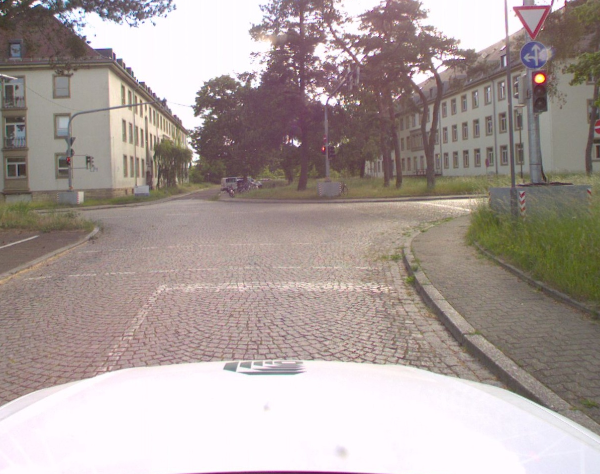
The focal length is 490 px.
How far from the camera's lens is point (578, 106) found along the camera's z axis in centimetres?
4584

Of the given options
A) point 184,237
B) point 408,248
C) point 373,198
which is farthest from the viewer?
point 373,198

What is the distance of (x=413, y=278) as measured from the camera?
24.4ft

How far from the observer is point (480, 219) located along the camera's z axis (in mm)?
11086

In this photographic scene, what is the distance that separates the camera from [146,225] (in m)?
16.8

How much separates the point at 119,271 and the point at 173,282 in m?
1.63

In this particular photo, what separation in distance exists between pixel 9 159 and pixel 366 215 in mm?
36944

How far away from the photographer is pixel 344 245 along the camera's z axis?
11025 millimetres

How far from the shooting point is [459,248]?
32.2 feet

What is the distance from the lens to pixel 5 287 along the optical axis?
297 inches

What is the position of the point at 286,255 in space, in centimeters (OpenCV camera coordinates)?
(-30, 33, 961)

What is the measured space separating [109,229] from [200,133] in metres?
36.4

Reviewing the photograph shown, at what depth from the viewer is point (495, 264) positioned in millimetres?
7982

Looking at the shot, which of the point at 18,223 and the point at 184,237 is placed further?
the point at 18,223

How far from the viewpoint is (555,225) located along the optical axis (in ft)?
24.4

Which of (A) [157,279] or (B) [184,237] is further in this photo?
(B) [184,237]

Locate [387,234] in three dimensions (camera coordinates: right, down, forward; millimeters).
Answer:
(2214, -101, 13025)

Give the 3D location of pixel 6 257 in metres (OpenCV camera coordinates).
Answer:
(-6.41, 0.45, 10.20)

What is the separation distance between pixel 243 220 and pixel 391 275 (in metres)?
10.4

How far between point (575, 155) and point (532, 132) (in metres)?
4.51

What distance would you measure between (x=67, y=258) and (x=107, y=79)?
116ft

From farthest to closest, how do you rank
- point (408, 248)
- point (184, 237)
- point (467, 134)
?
point (467, 134), point (184, 237), point (408, 248)
